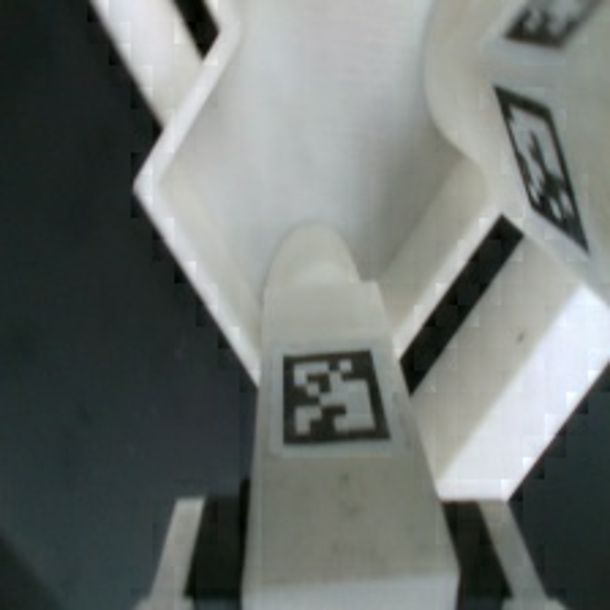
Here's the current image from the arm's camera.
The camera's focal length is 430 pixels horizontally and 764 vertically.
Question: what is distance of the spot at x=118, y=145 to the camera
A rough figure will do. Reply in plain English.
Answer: The spot at x=118, y=145 has a depth from the camera of 0.13 metres.

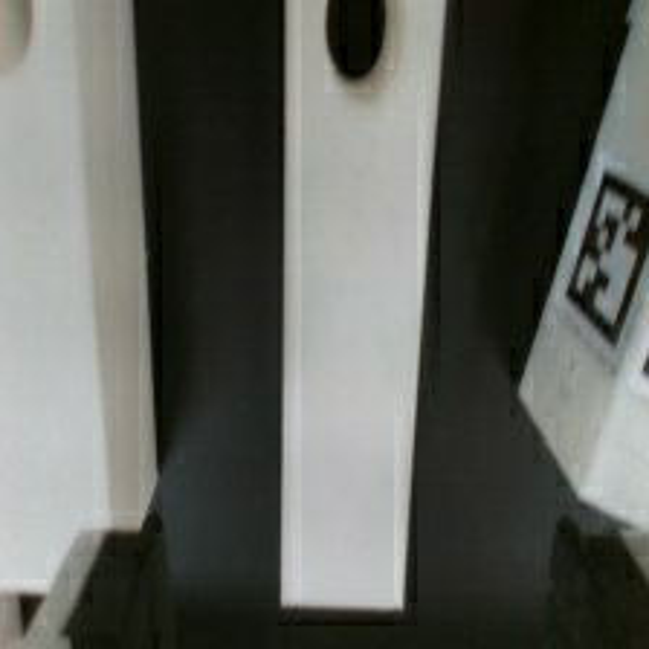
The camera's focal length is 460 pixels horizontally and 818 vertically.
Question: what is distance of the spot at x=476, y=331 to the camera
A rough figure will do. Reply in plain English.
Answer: The spot at x=476, y=331 has a depth from the camera of 0.13 metres.

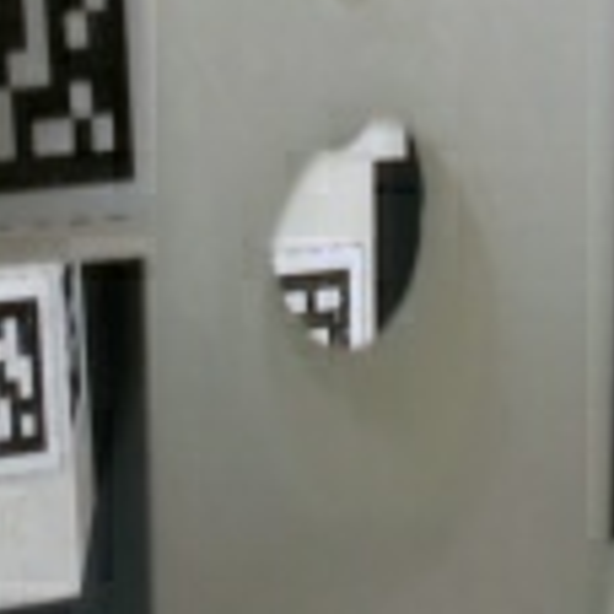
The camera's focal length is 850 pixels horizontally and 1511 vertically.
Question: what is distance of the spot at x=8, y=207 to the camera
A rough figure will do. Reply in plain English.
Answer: The spot at x=8, y=207 has a depth from the camera of 0.11 metres.

